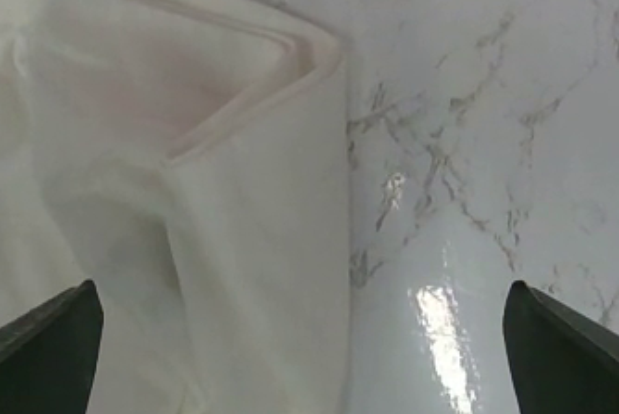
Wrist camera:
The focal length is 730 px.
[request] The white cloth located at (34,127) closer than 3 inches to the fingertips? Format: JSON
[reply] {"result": false}
